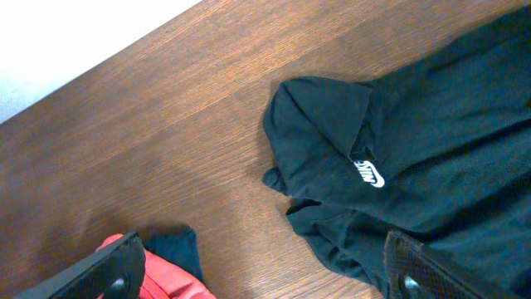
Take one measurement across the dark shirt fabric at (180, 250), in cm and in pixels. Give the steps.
Actual size ≈ 4.3 cm
Edges: (173, 263), (193, 230)
Apparent size = √((193 - 173)² + (263 - 230)²) = 39 px
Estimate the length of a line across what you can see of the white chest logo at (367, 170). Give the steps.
Actual size ≈ 3.5 cm
Edges: (360, 161), (379, 187)
Apparent size = √((379 - 360)² + (187 - 161)²) = 32 px
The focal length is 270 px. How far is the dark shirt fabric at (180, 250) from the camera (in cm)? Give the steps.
Distance from the camera = focal length × actual size / apparent size = 270 × 4.3 / 39 = 29.8 cm
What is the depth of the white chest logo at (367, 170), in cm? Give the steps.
Distance from the camera = focal length × actual size / apparent size = 270 × 3.5 / 32 = 29.5 cm
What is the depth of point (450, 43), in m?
0.298
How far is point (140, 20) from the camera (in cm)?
37.2
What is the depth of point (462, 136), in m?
0.285
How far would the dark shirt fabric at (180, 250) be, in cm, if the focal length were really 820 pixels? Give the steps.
Distance from the camera = focal length × actual size / apparent size = 820 × 4.3 / 39 = 90.4 cm
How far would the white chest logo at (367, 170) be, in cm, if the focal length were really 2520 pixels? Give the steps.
Distance from the camera = focal length × actual size / apparent size = 2520 × 3.5 / 32 = 275.6 cm
